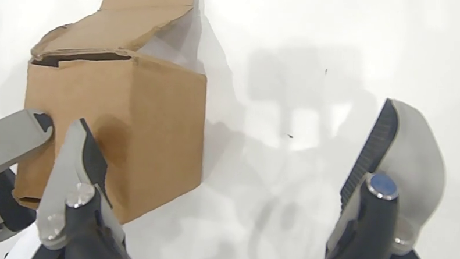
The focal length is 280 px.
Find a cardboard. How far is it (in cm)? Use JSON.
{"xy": [141, 106], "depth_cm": 13.9}
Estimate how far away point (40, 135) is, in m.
0.14
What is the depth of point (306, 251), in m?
0.18
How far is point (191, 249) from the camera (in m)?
0.20
